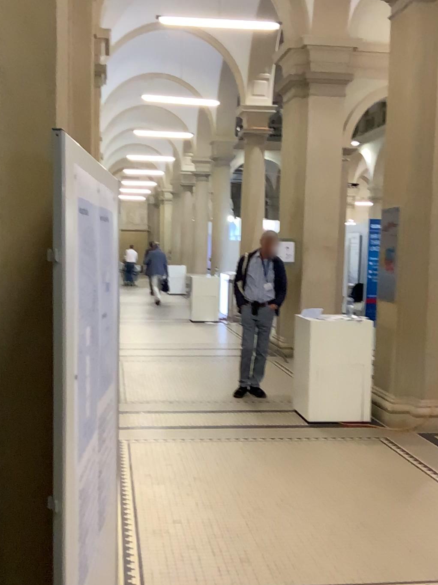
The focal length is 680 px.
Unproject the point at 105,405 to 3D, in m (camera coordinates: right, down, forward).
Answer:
(-0.41, 0.40, 2.42)

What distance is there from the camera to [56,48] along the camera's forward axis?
2108 millimetres

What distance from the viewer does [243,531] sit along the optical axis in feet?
13.0

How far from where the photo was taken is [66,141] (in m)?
1.85

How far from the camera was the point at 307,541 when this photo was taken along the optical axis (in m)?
3.87

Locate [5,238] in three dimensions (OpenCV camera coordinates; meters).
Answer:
(-0.63, -0.16, 1.99)

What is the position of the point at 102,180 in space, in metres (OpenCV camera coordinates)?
(-0.37, -0.35, 2.16)

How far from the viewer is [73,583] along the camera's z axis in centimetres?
175

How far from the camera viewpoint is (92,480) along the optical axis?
2204 millimetres

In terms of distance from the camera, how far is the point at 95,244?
2.15 meters

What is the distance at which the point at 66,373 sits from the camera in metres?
1.76

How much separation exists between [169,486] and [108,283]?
2660 millimetres

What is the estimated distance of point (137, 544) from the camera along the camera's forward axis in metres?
3.74
